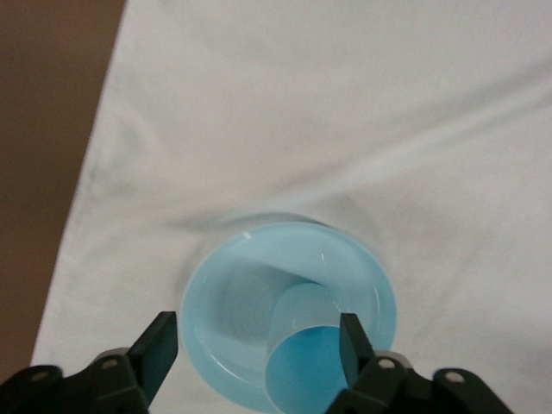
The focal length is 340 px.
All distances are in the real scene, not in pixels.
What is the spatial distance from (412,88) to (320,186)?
4.14 inches

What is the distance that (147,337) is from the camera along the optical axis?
0.129 m

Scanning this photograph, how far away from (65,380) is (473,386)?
0.126 meters

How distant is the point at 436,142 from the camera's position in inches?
10.66

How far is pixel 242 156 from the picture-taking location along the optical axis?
0.268 metres

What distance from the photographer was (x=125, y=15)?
242 millimetres

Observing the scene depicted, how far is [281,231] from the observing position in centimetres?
28.1

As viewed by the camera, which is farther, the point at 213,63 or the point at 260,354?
the point at 260,354

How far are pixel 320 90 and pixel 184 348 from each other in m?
0.255

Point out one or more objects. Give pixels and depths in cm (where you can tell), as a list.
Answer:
- cup [310, 353]
- plate [216, 319]: 29.6 cm

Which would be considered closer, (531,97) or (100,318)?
(531,97)

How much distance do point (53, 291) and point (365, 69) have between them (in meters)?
0.320

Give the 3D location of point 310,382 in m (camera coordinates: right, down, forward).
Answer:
(0.024, 0.127, 0.246)

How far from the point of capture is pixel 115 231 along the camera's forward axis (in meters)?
0.279

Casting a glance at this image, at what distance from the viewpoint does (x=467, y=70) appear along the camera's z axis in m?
0.259

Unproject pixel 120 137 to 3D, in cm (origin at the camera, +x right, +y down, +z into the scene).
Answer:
(-12.5, -5.8, 26.2)

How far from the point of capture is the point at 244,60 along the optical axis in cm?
25.2

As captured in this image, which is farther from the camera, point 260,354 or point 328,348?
point 260,354
